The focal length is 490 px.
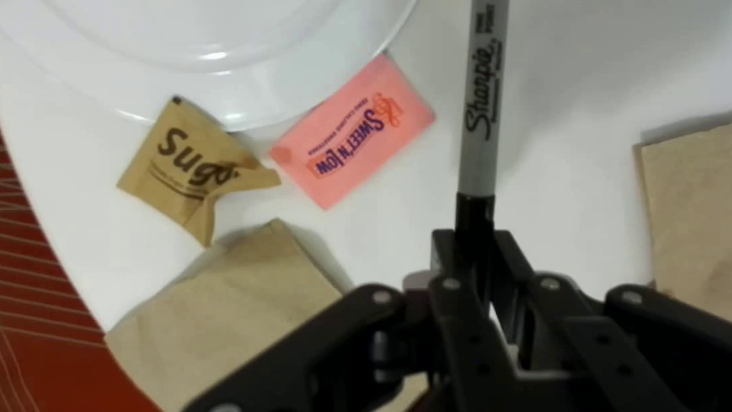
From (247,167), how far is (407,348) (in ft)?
0.35

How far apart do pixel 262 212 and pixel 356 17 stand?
3.45 inches

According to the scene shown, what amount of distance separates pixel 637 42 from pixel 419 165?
9.8 centimetres

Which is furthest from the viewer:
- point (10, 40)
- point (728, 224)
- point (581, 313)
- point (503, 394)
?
point (728, 224)

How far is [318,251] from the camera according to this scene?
21.7cm

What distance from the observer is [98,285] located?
21.3cm

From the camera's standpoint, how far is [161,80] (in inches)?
7.49

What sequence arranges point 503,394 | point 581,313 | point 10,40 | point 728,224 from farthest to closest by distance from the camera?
point 728,224, point 10,40, point 581,313, point 503,394

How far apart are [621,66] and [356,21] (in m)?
0.11

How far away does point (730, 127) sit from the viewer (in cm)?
19.8

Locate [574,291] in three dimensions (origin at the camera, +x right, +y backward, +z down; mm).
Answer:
(53, -123, 22)

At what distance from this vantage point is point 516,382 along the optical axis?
0.279ft

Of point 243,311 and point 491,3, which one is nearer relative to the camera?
point 491,3

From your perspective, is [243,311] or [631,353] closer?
[631,353]

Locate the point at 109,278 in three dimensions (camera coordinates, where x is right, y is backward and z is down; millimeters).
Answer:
(-109, -212, 31)

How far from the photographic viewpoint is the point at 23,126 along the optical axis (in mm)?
195

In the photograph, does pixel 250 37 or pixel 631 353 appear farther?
pixel 250 37

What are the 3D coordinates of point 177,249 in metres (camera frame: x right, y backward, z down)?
(-0.079, -0.209, 0.018)

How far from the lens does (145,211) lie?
0.672 ft

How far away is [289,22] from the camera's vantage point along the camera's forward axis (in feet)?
0.61

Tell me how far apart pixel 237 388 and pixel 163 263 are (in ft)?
0.45

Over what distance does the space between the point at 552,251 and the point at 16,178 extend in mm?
480

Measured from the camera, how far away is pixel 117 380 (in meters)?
0.51
